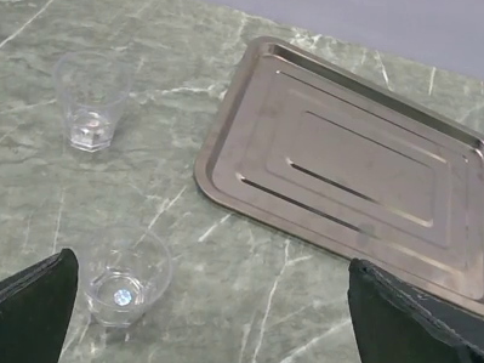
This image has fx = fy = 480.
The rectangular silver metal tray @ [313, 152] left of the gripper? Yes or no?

No

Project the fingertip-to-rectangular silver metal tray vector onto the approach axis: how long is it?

Approx. 0.301m

